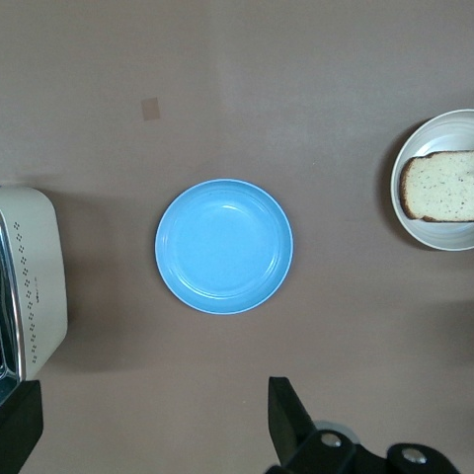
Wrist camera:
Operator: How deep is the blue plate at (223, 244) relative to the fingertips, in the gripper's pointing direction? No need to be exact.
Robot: approximately 41 cm
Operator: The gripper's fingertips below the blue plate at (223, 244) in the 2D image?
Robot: yes
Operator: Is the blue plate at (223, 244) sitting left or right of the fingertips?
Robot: right
